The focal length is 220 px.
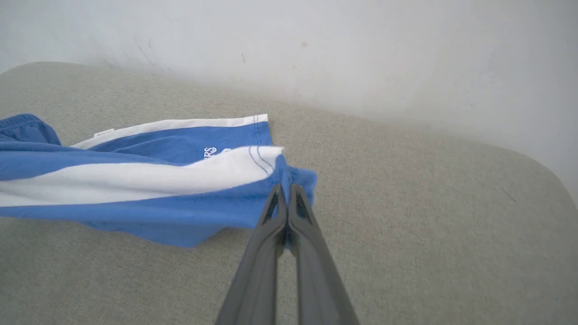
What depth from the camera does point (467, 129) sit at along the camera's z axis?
42.2 centimetres

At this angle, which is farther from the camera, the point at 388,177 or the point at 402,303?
the point at 388,177

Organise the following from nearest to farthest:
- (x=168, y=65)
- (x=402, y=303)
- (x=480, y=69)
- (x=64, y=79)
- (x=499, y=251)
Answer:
(x=402, y=303), (x=499, y=251), (x=480, y=69), (x=64, y=79), (x=168, y=65)

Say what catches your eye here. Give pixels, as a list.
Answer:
- blue hem (297, 175)

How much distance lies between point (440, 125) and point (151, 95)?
0.537 m

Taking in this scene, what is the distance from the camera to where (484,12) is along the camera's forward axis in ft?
0.921

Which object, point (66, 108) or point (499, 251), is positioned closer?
point (499, 251)

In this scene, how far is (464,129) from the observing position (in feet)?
1.392

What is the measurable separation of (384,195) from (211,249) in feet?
0.650

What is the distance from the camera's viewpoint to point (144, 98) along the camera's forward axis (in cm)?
37.0

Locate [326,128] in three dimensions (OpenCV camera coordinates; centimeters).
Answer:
(5.8, -4.9, 33.4)

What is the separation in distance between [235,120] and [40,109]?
33.0cm

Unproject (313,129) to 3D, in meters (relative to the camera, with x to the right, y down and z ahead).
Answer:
(0.038, -0.047, 0.330)

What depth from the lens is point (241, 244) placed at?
0.222 metres

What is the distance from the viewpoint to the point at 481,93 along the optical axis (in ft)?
1.192

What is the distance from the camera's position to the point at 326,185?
0.872ft

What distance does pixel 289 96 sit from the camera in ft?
1.620

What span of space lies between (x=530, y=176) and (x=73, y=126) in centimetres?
66.4
